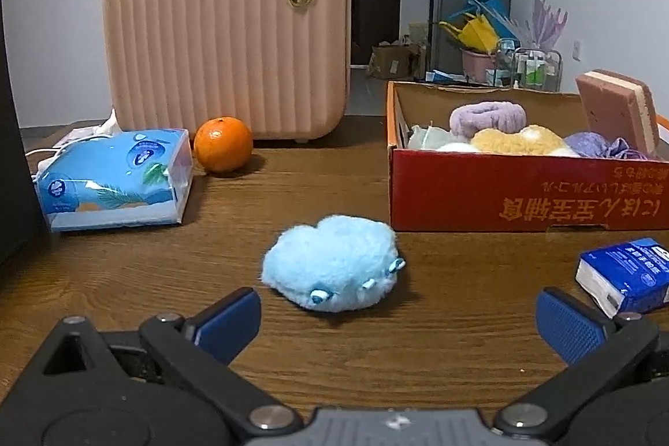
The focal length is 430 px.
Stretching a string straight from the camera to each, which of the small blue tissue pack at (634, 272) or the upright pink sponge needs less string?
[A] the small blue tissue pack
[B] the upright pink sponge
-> A
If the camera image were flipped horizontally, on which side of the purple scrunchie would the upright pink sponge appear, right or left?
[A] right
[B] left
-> B
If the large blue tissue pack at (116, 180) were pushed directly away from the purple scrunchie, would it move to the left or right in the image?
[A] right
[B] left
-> B
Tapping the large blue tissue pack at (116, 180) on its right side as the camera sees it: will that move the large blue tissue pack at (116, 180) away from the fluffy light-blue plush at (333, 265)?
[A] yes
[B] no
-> A
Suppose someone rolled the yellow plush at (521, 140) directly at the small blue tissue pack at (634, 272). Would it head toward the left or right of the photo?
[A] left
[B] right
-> B
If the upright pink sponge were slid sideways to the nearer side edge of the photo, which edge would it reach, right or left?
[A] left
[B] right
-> B
